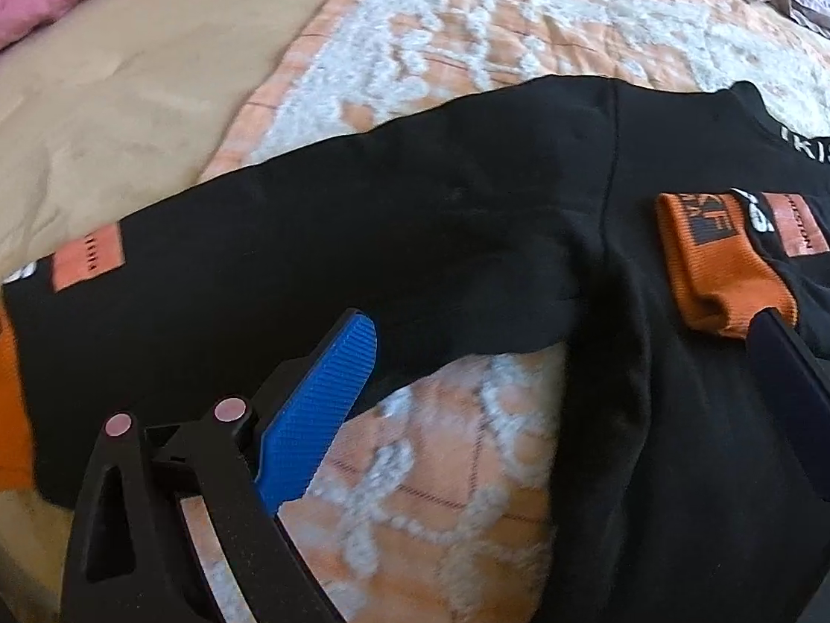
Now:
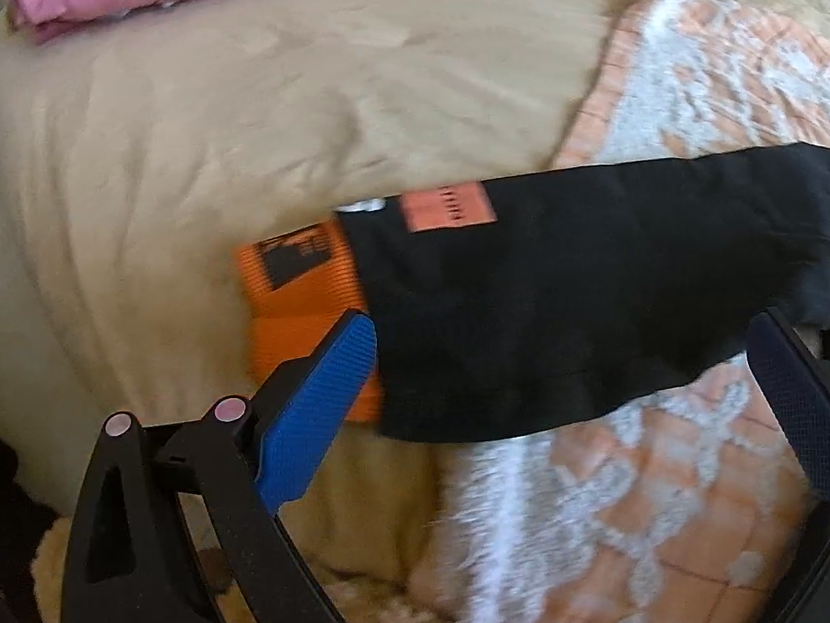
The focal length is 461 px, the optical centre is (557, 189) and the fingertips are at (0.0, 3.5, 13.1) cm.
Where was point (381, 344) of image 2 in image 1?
[34, 414]
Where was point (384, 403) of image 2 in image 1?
[36, 472]
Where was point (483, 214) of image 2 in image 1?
[114, 259]
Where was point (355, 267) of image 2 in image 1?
[14, 339]
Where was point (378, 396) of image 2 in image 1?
[32, 465]
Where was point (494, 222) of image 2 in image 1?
[122, 265]
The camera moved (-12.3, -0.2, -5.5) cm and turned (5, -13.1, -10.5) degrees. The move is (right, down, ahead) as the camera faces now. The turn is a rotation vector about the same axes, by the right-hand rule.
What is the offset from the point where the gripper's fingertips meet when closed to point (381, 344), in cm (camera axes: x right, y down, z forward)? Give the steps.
Match in image 1: (34, 414)
Lens distortion: too large to triangulate
Depth: about 15.4 cm
Right of the camera: about -6.5 cm
Down from the camera: about 5.7 cm
Offset = (right, down, depth) - fingertips = (-6.5, 5.7, 15.4) - (0.0, 3.5, 13.1) = (-6.5, 2.2, 2.3) cm
Is that point where the fingertips would close? no
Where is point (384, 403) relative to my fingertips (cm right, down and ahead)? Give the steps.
Match in image 1: (36, 472)
Lens distortion: too large to triangulate
Depth: about 13.9 cm
Right of the camera: about -6.0 cm
Down from the camera: about 7.4 cm
Offset = (right, down, depth) - fingertips = (-6.0, 7.4, 13.9) - (0.0, 3.5, 13.1) = (-6.0, 3.9, 0.8) cm
Is that point where the fingertips would close? no
